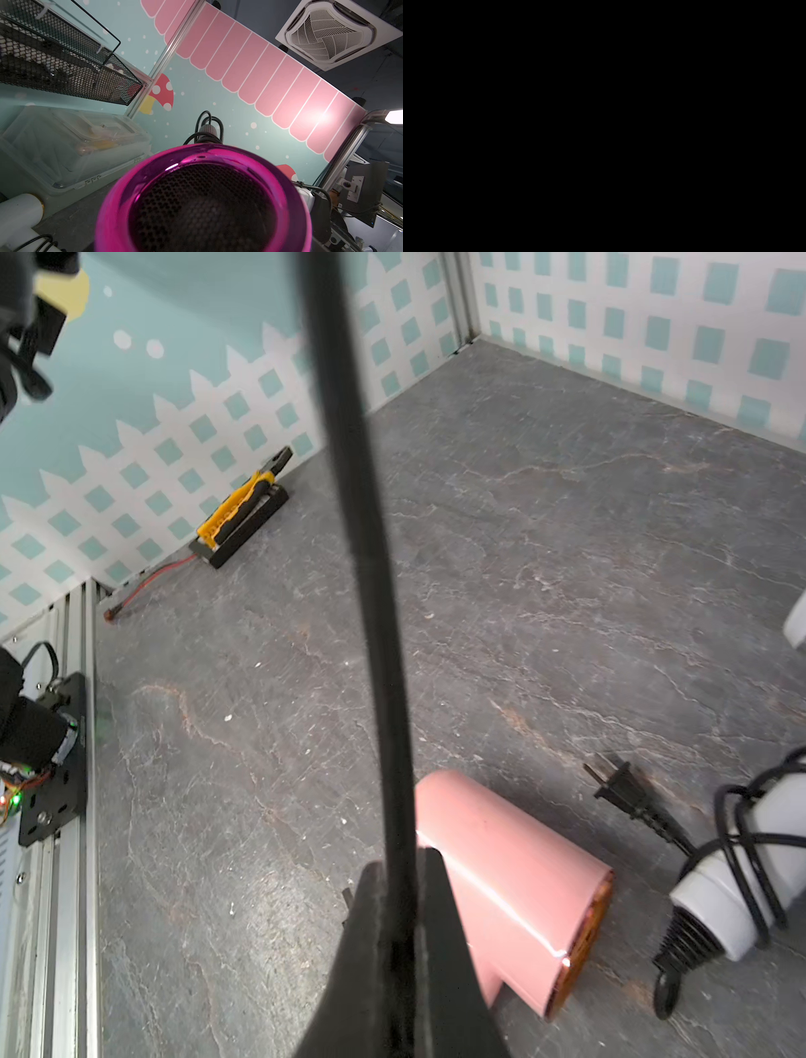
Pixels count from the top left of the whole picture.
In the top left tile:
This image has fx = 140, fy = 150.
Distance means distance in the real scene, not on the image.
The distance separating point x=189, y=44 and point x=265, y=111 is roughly 52.5 centimeters.
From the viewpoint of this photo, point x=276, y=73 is 72.2 centimeters away.
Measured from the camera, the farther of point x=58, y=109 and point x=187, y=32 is point x=187, y=32.
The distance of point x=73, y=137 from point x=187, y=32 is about 68.3 centimeters.
